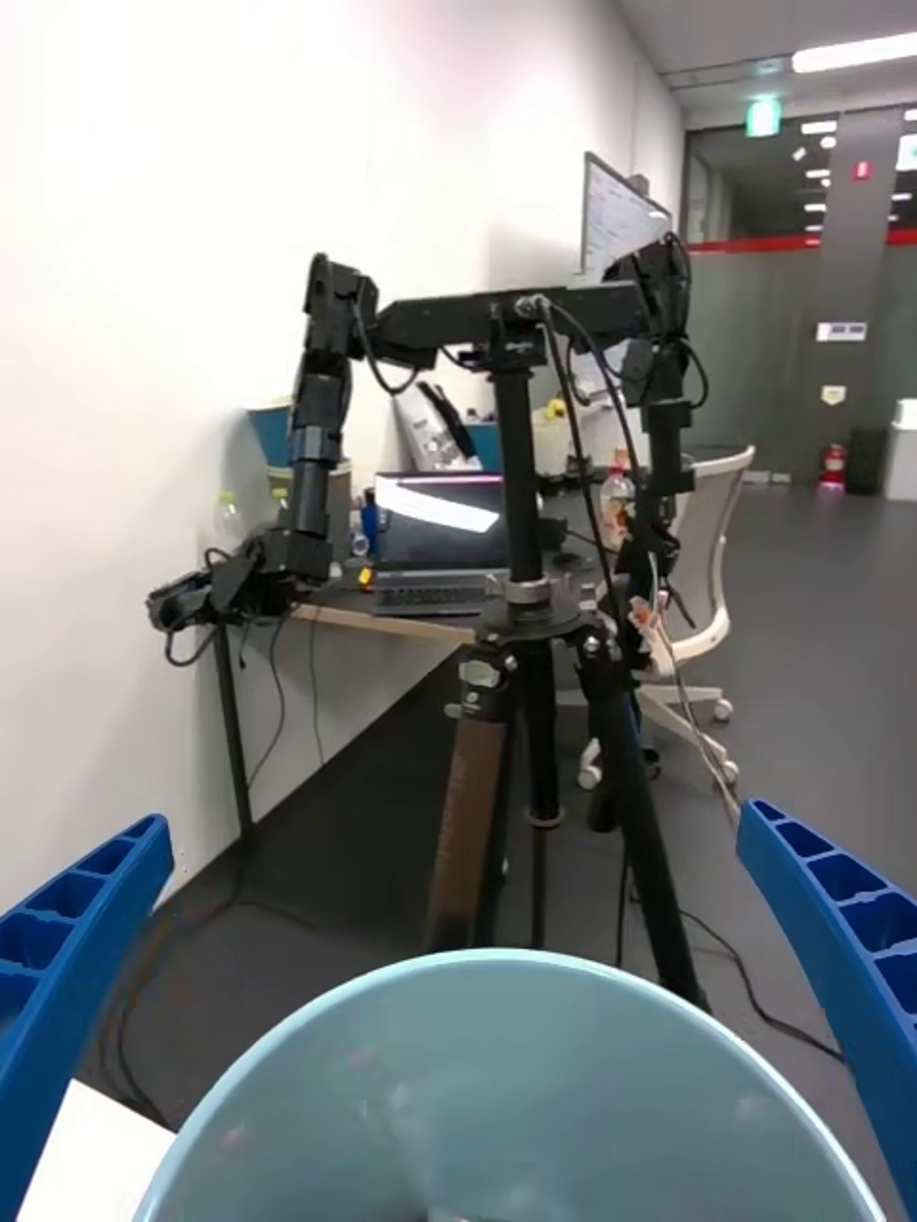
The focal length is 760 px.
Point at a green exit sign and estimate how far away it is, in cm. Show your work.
Pixel: (763, 117)
Edges: (746, 117), (782, 117)
Size in pixels = 782 - 746 = 36 px
Physical size: about 24.5 cm
Depth = focal length * physical size / size in pixels = 760 * 24.5 / 36 = 517.2 cm
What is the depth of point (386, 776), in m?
2.23
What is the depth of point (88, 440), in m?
1.37
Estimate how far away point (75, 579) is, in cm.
138.4
